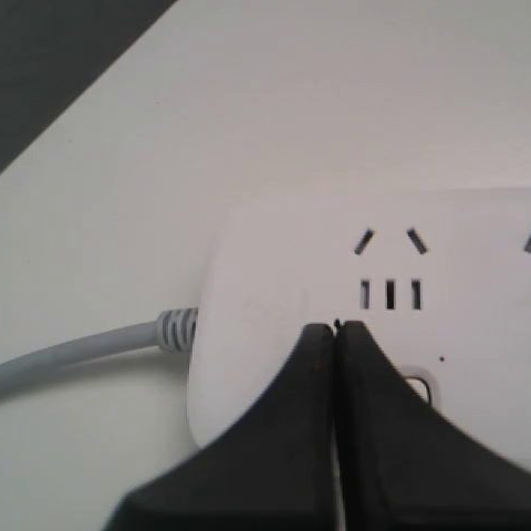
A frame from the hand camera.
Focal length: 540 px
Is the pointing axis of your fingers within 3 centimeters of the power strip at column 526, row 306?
No

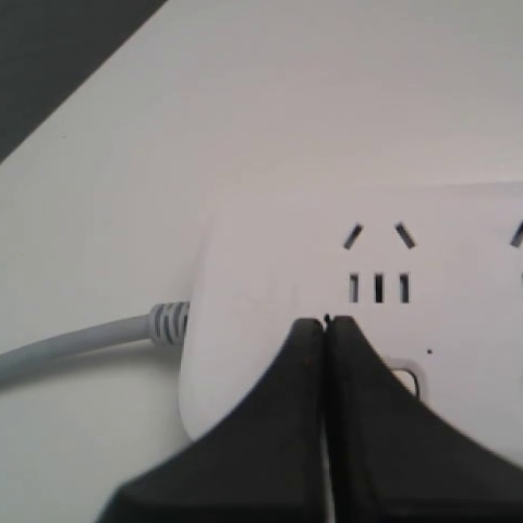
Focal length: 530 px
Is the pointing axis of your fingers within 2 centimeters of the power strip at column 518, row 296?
No

